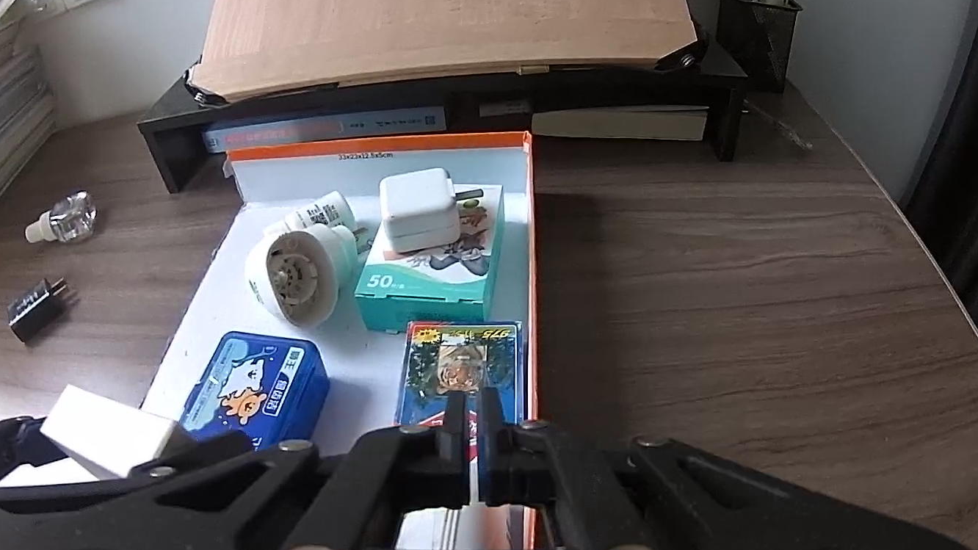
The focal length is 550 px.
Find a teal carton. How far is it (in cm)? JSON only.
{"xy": [440, 283], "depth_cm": 28.0}
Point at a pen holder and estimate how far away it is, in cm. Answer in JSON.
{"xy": [754, 31], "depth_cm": 44.8}
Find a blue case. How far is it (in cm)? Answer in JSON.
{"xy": [265, 386], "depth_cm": 24.1}
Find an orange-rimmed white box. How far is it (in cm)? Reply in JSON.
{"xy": [277, 181], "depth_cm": 38.9}
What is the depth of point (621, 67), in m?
0.342
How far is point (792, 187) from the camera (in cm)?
36.8
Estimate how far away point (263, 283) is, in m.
0.269
